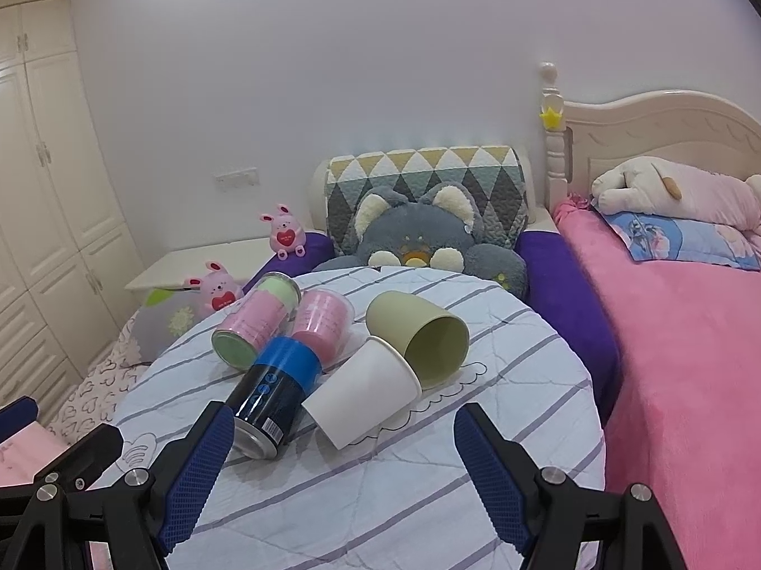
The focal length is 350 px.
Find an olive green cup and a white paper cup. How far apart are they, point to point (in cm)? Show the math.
Olive green cup: at (431, 337), depth ~ 35.5 cm
White paper cup: at (375, 383), depth ~ 27.6 cm
Offset across the image ~ 7.4 cm
Depth offset = 35.5 - 27.6 = 7.9 cm
Straight-line distance = sqrt(offset across the image**2 + depth offset**2) = sqrt(7.4**2 + 7.9**2) = 10.8 cm
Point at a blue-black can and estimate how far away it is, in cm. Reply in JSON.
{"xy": [266, 400], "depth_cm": 28.4}
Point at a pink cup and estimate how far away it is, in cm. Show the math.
Position in the image: (326, 315)
Edges: (296, 317), (347, 335)
Span in pixels = sqrt((347 - 296)**2 + (335 - 317)**2) = 54 px
Actual span ~ 6.2 cm
Distance = focal length * actual span / span in pixels = 350 * 6.2 / 54 = 40.2 cm
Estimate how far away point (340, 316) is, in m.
0.39
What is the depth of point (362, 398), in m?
0.27
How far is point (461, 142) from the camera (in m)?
1.04
